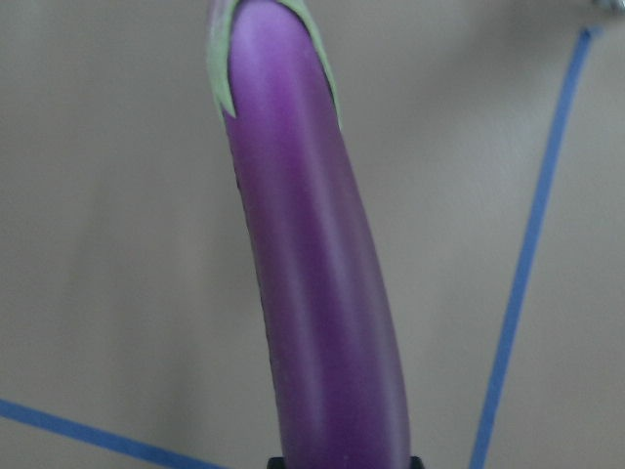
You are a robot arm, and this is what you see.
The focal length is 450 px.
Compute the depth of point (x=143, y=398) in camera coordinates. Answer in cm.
approximately 27 centimeters
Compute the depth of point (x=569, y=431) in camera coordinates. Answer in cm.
approximately 29 centimeters
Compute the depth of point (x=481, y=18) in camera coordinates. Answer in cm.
approximately 30 centimeters
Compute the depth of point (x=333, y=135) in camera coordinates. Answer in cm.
approximately 11 centimeters
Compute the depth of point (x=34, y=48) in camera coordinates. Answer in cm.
approximately 28 centimeters
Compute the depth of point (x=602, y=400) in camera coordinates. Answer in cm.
approximately 29 centimeters
